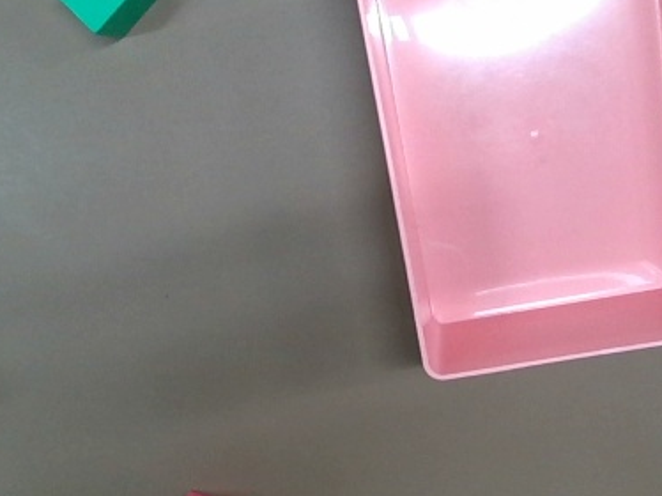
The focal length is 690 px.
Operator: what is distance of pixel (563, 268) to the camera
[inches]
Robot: 23.3 inches from the camera.
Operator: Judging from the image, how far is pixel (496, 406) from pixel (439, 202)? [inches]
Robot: It's about 7.9 inches.
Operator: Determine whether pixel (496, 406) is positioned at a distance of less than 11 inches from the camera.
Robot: No
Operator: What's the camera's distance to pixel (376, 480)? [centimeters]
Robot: Close to 65.7 centimeters.
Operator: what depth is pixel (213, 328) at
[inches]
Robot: It's about 25.2 inches away.
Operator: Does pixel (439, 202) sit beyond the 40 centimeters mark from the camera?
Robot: Yes
